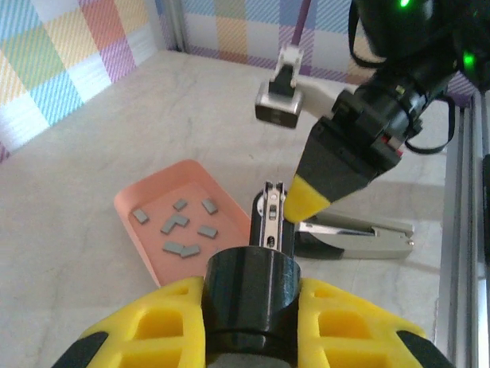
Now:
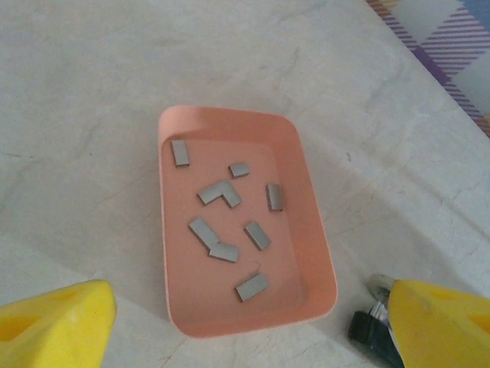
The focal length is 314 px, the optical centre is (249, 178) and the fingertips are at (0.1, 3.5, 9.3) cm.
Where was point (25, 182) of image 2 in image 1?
[62, 279]
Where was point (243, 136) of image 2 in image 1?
[173, 185]
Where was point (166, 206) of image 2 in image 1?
[145, 247]
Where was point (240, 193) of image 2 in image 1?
[187, 216]
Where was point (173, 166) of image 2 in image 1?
[140, 224]
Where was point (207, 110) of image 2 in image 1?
[139, 184]
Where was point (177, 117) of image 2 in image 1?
[125, 198]
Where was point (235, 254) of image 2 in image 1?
[197, 247]
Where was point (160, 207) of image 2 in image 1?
[142, 249]
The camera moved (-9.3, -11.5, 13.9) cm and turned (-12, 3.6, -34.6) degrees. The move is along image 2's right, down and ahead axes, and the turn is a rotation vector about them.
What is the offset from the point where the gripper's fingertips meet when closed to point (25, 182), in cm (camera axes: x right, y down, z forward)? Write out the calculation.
In image 1: (62, 279)
Lens distortion: small
Without the rotation = (62, 279) rotated by (12, -3.6, 34.6) degrees = (30, 84)
Disparity in y = 84 − 182 = -98 px
Pixels from centre = 84 − 178 = -94 px
Depth = (focal length × move down − pixels from centre × move ahead) ÷ disparity = (314 × (-11.5) − (-94) × 13.9) ÷ (-98) = (-3611 − (-1306.6)) ÷ (-98) = -2304.4 ÷ (-98) = 23.5 cm
Right of the camera ≈ -17.0 cm
Down from the camera ≈ 0.3 cm
Offset = (right, down, depth) − fingertips = (-17.0, 0.3, 23.5) − (0.1, 3.5, 9.3) = (-17.1, -3.2, 14.2) cm
Would the fingertips close on that exact spot? no
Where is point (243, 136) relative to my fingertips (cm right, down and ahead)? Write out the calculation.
In image 1: (173, 185)
Lens distortion: small
Without the rotation = (173, 185) rotated by (12, -3.6, 34.6) degrees = (180, 69)
Disparity in y = 69 − 136 = -67 px
Pixels from centre = 69 − 178 = -109 px
Depth = (focal length × move down − pixels from centre × move ahead) ÷ disparity = (314 × (-11.5) − (-109) × 13.9) ÷ (-67) = (-3611 − (-1515.1)) ÷ (-67) = -2095.9 ÷ (-67) = 31.3 cm
Right of the camera = (x − centre x) × depth ÷ focal length = (243 − 249) × 31.3 ÷ 314 = -0.6 cm
Down from the camera = (y − centre y) × depth ÷ focal length = (136 − 178) × 31.3 ÷ 314 = -4.2 cm
Offset = (right, down, depth) − fingertips = (-0.6, -4.2, 31.3) − (0.1, 3.5, 9.3) = (-0.7, -7.7, 22.0) cm
Would the fingertips close on that exact spot? no
